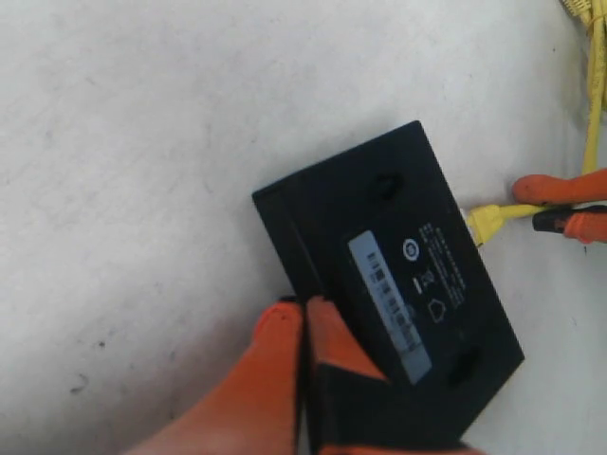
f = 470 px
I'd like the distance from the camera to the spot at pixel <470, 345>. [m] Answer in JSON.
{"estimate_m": 0.126}
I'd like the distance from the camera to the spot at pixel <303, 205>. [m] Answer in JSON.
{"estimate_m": 0.108}
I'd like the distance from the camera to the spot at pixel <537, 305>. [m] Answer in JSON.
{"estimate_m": 0.191}
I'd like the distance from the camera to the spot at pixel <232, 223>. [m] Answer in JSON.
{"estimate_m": 0.121}
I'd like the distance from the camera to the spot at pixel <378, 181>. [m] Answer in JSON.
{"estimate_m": 0.119}
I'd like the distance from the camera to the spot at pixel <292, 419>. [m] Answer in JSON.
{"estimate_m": 0.067}
